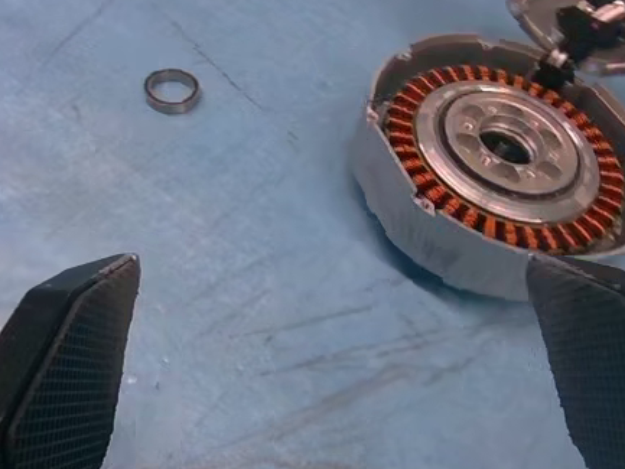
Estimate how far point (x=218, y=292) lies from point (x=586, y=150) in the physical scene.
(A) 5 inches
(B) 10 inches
A

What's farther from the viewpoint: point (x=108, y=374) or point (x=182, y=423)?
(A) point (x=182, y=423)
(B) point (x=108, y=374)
A

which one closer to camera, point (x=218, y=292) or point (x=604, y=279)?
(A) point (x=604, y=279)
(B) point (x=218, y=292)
A

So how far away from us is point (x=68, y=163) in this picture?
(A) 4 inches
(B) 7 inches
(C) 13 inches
B

